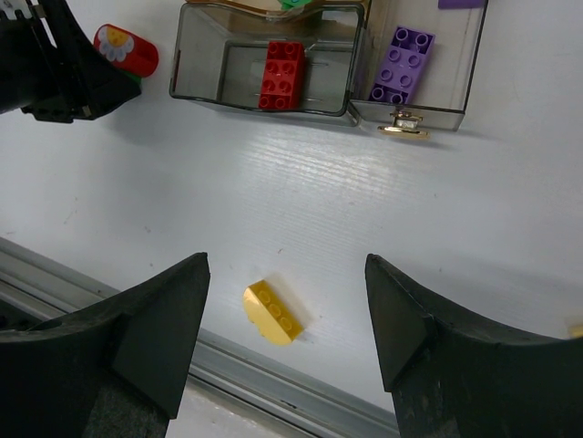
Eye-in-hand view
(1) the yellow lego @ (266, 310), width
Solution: ~1.3 in.
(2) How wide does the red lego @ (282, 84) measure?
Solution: ~1.4 in.
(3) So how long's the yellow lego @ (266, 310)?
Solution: ~2.4 in.
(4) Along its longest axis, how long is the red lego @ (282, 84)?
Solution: ~2.3 in.
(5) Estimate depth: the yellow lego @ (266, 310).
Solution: ~12.7 in.
